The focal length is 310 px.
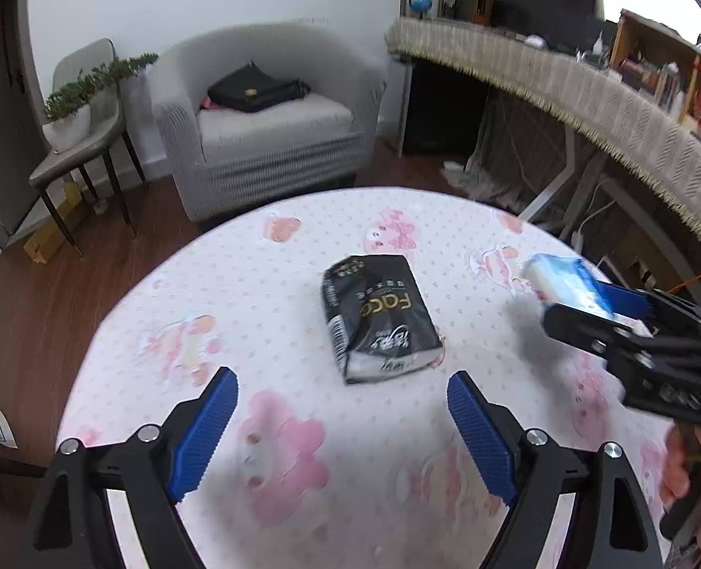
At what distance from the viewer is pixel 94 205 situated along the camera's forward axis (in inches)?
42.93

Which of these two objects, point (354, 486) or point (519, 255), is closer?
point (354, 486)

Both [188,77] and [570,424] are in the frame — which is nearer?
[570,424]

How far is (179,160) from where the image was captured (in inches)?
27.34

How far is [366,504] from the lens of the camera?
0.389 ft

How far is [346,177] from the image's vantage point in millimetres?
1141

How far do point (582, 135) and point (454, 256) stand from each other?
949 mm

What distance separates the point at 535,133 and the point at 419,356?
1.401m

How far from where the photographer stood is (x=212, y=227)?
100.7 cm

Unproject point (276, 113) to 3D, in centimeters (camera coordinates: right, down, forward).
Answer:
(-22.4, -53.3, 82.5)

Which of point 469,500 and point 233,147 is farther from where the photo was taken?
point 233,147

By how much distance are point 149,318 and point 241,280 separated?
0.073 metres

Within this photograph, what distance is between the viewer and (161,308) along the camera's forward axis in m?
0.183

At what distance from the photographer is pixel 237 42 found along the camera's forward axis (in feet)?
2.850

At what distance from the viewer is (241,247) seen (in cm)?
22.2

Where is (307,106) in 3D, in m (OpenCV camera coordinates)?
(-0.136, -0.588, 0.877)

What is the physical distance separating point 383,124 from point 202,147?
1.035m

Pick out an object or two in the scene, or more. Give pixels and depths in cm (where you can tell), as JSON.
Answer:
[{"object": "blue pack", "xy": [567, 284], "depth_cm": 14.2}, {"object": "long cloth-covered desk", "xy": [567, 90]}, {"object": "round table", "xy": [293, 533], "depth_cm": 10.7}, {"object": "black tissue pack", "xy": [376, 326], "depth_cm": 16.0}]
